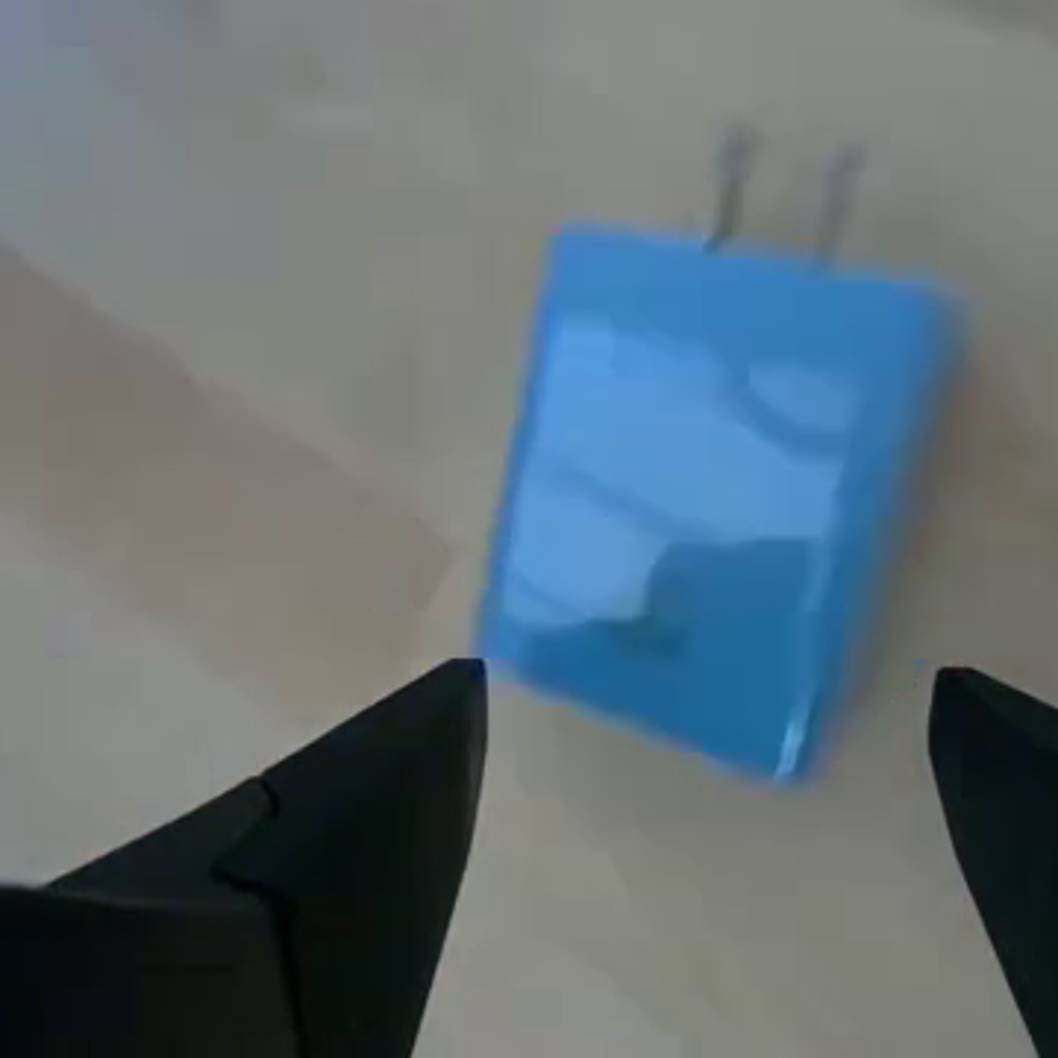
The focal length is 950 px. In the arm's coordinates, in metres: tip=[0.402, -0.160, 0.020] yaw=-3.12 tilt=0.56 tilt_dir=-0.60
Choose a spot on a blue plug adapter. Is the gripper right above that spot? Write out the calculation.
Blue plug adapter: at (712, 489)
Going straight down, the gripper lands at: (705, 704)
Gap right in the picture ~ 0.004 m
Gap up in the picture ~ 0.025 m
Picture right, in the arm's axes = (cos(yaw), sin(yaw)) = (cos(-3.12), sin(-3.12)) = (-1.000, -0.022)
Picture up, in the arm's axes = (-sin(yaw), cos(yaw)) = (0.022, -1.000)
Move = gap right * picture right + gap up * picture up = 0.004 * (-1.000, -0.022) + 0.025 * (0.022, -1.000) = (-0.003, -0.025) m
New position = tip + move = (0.402, -0.160) + (-0.003, -0.025) = (0.399, -0.185) m
Distance to move = sqrt((-0.003)**2 + (-0.025)**2) = 0.025 m
Lined up (within 0.02 m)? 0.025 >= 0.02, so no
